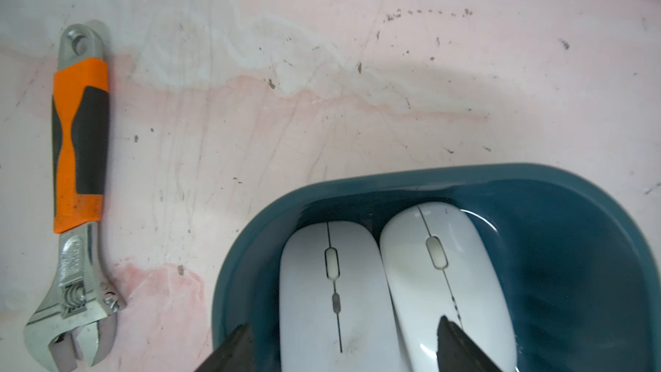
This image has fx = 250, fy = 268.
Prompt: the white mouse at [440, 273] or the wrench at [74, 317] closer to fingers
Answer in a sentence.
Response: The white mouse is closer.

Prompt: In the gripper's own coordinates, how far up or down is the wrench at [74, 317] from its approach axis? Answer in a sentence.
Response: Go 4.1 cm down.

